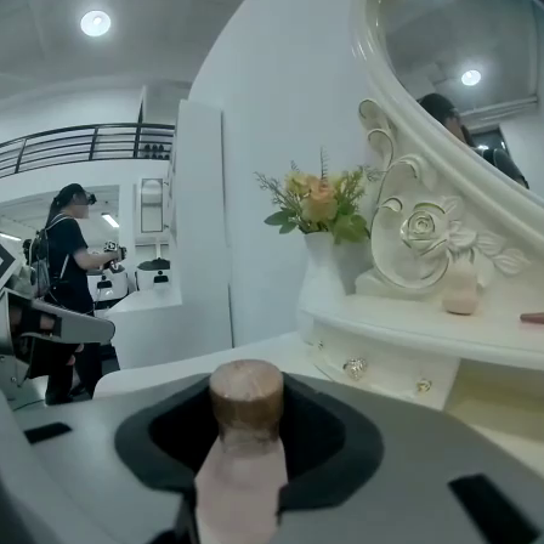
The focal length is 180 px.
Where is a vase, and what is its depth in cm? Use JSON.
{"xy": [321, 288], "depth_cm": 30.4}
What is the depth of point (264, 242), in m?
0.613
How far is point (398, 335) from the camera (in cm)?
12.5
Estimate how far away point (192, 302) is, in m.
0.845
